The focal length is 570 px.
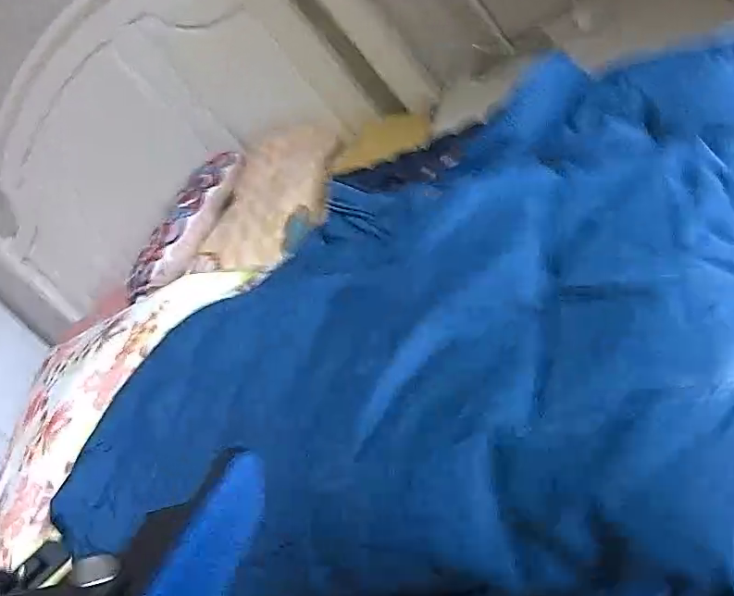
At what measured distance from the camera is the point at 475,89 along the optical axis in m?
0.941

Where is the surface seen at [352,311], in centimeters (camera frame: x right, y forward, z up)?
(-0.6, 23.3, -0.5)

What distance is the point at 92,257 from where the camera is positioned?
5.252 feet

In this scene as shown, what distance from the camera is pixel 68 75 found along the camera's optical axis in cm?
118.9

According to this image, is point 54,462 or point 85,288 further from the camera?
point 85,288

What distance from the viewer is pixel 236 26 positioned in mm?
1046

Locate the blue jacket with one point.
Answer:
(642,341)

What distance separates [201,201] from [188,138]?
0.300 m

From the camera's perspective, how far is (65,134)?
1.308 m

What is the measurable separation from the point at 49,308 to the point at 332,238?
71.89 inches

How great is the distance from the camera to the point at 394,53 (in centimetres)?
101.4

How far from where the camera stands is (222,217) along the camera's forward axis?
3.444ft

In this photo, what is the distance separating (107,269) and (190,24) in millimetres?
839

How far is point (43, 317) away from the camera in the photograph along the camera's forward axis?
6.182 ft

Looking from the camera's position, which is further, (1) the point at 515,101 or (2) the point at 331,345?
(1) the point at 515,101

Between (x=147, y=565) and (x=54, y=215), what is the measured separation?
171.3 centimetres

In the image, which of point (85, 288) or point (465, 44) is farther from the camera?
point (85, 288)

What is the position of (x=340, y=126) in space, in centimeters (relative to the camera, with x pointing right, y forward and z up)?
(-6.2, 115.4, 35.4)
